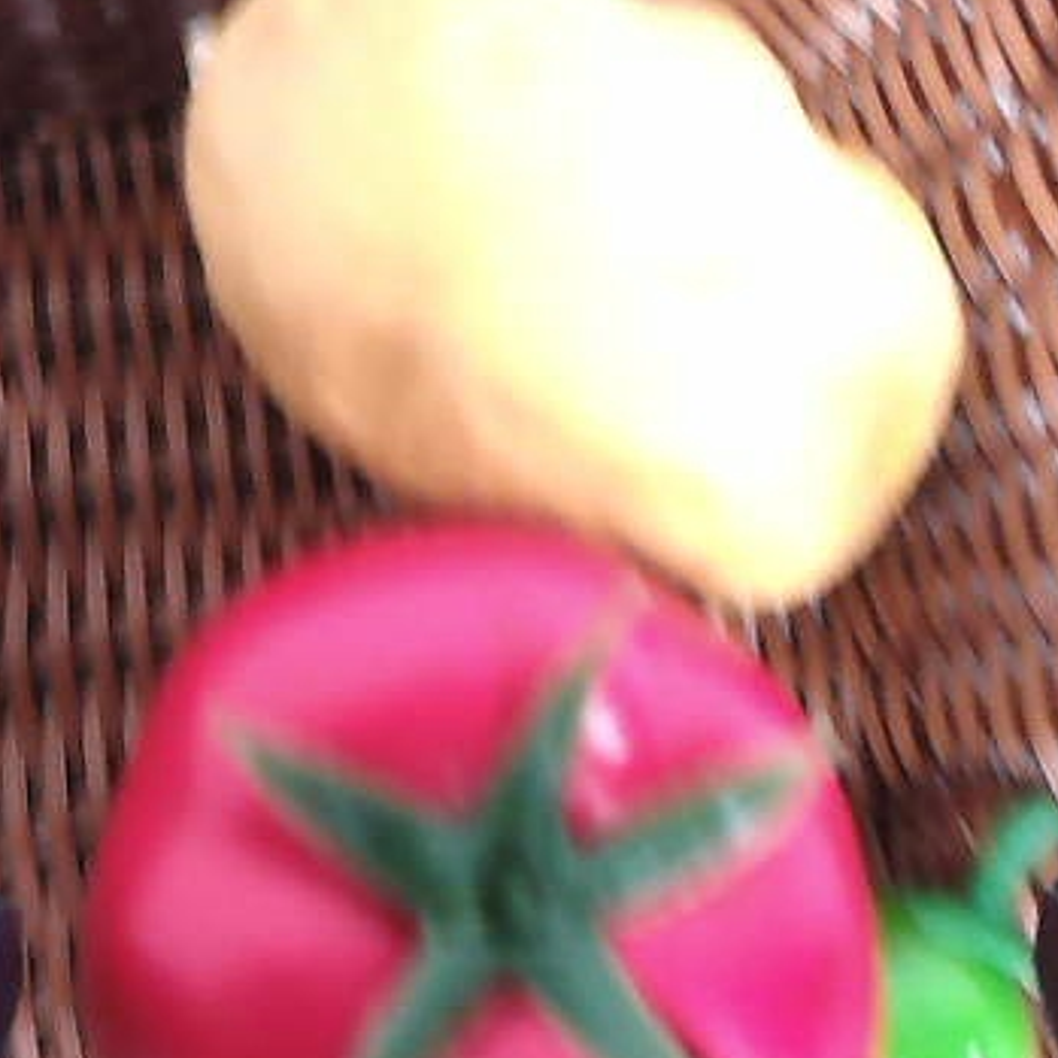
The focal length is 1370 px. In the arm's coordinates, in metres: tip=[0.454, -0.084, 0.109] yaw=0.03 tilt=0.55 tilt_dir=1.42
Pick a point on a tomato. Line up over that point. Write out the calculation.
Tomato: at (483, 935)
Going straight down, the gripper lands at: (545, 926)
Offset right in the picture ≈ -0.005 m
Offset up in the picture ≈ -0.001 m
Picture right, in the arm's axes = (cos(yaw), sin(yaw)) = (cos(0.03), sin(0.03)) = (1.000, 0.030)
Picture up, in the arm's axes = (-sin(yaw), cos(yaw)) = (-0.030, 1.000)
Move = offset right × picture right + offset up × picture up = -0.005 × (1.000, 0.030) + (-0.001) × (-0.030, 1.000) = (-0.005, -0.001) m
Goal = tip + move = (0.454, -0.084) + (-0.005, -0.001) = (0.449, -0.085) m
Distance to move = √((-0.005)² + (-0.001)²) = 0.005 m
Lined up already (within 0.02 m)? 0.005 < 0.02, so yes
